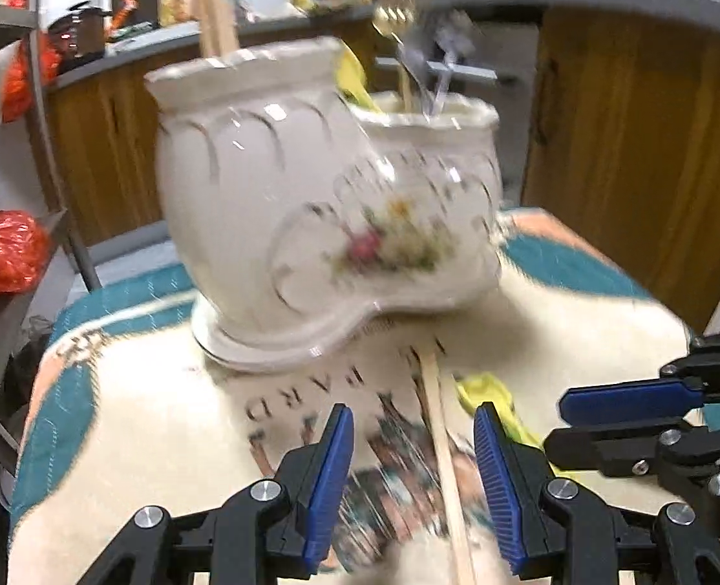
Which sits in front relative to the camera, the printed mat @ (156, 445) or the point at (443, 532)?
point at (443, 532)
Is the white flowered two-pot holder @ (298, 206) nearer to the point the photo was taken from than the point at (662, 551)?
No
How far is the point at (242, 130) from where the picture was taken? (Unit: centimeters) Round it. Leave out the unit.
13
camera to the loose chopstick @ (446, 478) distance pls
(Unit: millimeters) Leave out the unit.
147
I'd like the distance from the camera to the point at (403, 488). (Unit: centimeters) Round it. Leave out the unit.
15
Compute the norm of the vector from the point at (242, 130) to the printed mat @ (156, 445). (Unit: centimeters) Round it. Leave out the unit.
15
